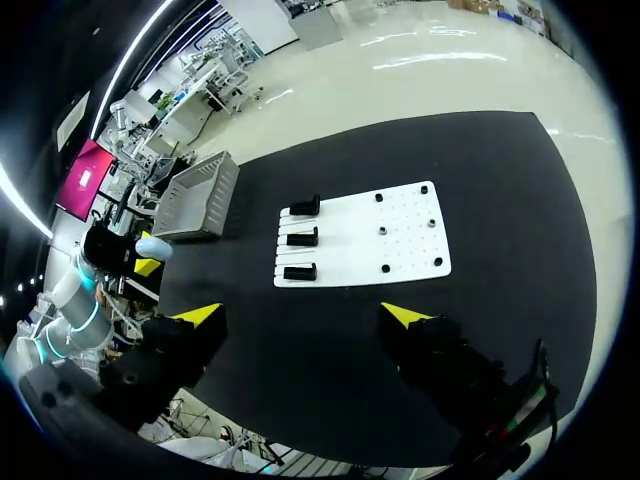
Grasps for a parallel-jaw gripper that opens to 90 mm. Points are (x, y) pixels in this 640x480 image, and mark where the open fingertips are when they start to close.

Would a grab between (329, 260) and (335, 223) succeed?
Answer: No

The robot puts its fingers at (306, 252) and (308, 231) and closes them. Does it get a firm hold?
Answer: Yes

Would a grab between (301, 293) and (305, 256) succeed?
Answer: Yes

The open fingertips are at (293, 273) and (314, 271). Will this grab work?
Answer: No

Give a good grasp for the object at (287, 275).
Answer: [[302, 286], [304, 263]]

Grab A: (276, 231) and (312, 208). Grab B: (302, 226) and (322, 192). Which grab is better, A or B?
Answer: B

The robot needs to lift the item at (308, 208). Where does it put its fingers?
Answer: [[290, 220], [328, 200]]

